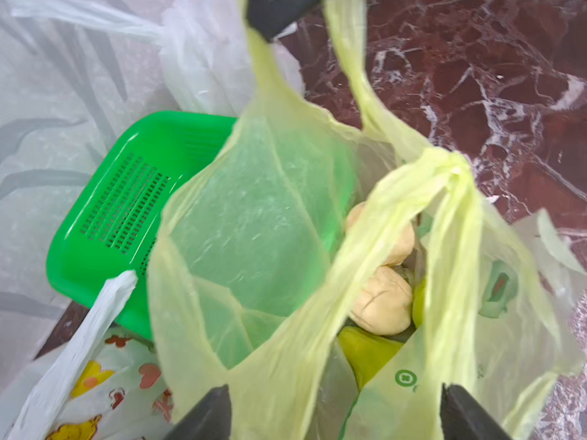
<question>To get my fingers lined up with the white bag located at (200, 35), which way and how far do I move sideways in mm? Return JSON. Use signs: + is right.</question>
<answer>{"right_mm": -178}</answer>
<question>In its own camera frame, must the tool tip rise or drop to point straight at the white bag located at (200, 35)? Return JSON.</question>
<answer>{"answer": "up"}</answer>
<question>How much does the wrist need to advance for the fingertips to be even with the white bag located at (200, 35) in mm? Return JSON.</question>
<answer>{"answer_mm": 391}</answer>
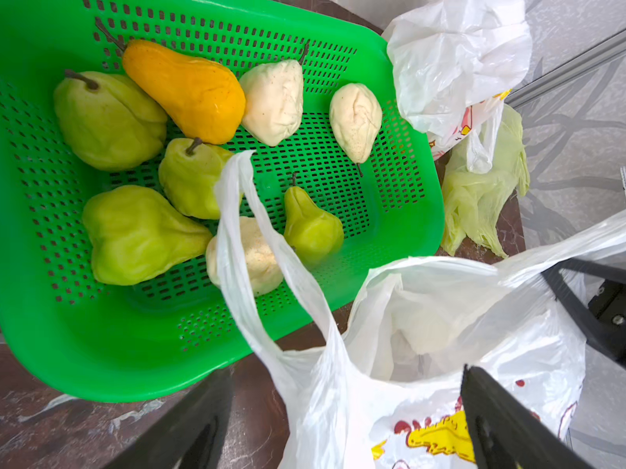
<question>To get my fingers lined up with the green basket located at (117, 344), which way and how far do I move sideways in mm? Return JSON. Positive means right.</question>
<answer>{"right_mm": -150}</answer>
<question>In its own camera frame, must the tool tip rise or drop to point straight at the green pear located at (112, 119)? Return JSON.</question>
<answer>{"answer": "up"}</answer>
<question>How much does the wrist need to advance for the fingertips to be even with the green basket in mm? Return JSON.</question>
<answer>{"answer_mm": 60}</answer>
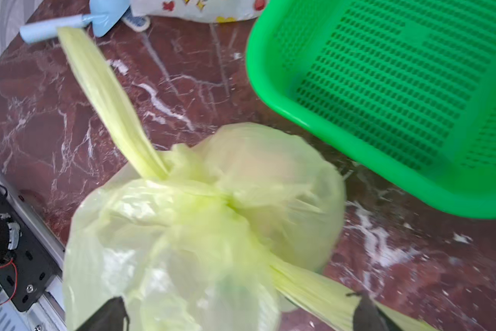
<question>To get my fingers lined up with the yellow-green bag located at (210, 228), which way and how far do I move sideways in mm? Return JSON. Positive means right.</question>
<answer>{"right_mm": -16}</answer>
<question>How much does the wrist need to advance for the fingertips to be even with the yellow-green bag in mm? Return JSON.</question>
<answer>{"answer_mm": 52}</answer>
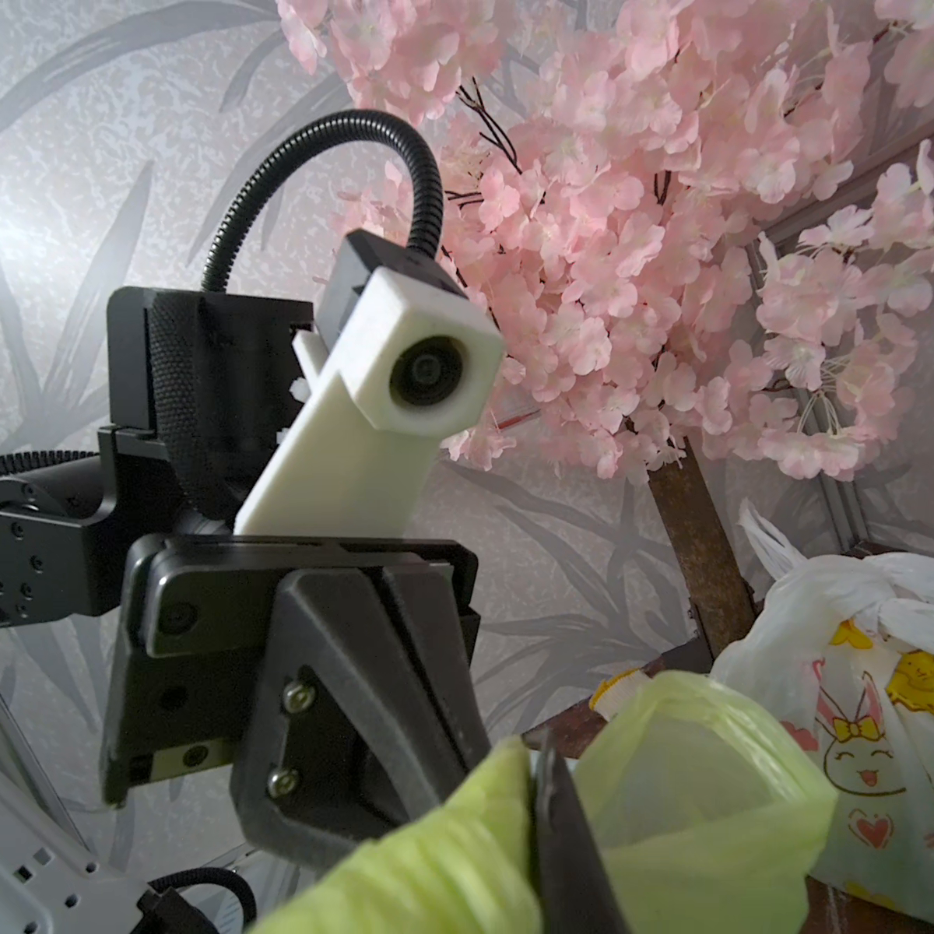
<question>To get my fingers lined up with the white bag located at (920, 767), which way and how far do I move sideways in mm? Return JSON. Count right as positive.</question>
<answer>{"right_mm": 222}</answer>
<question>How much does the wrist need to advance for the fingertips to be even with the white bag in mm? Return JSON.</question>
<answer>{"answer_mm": 133}</answer>
